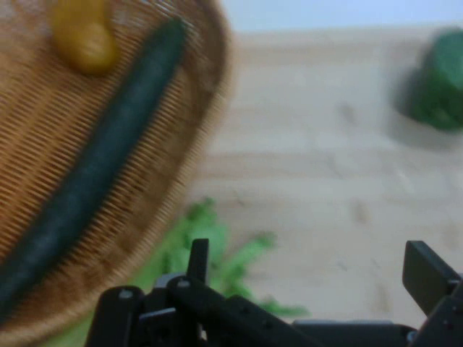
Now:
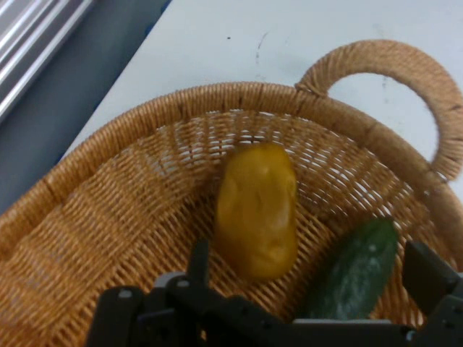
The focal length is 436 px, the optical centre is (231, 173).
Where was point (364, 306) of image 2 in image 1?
[163, 67]
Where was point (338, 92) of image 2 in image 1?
out of view
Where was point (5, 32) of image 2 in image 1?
out of view
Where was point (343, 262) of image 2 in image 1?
[148, 47]
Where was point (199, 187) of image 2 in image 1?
[48, 37]
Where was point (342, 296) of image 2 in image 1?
[147, 64]
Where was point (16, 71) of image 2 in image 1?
out of view
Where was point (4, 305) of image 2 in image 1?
out of view
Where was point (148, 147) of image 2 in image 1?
out of view
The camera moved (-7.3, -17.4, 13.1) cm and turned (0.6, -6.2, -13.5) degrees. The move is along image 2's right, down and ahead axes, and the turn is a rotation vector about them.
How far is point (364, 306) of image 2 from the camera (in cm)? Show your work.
Match in image 1: (163, 67)
Lens distortion: small
Without the rotation = (163, 67) rotated by (-0.6, 6.2, 13.5) degrees = (236, 65)
Parallax in y = 65 − 306 = -241 px
Pixels from centre = 65 − 173 = -108 px
Depth = (focal length × move down − pixels from centre × move ahead) ÷ parallax = (436 × (-17.4) − (-108) × 13.1) ÷ (-241) = (-7586.4 − (-1414.8)) ÷ (-241) = -6171.6 ÷ (-241) = 25.6 cm
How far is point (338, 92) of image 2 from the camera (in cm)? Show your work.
Match in image 1: out of view, so can't triangulate
Depth by eye ≈ 38.5 cm
